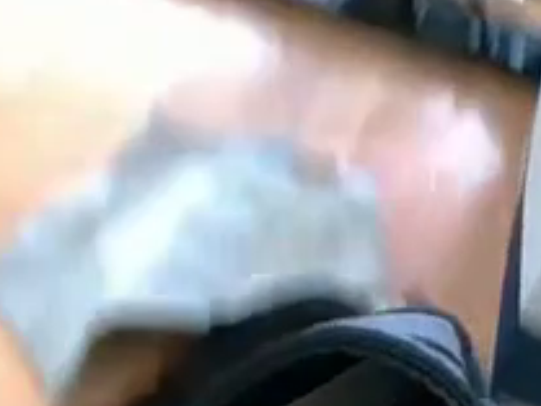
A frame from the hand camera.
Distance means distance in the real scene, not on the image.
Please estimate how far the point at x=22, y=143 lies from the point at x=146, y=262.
16.6 cm.

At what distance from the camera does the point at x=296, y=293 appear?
46.4 cm.

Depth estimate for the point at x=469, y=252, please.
54.6 cm.

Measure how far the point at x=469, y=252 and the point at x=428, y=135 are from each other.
12.4 cm.

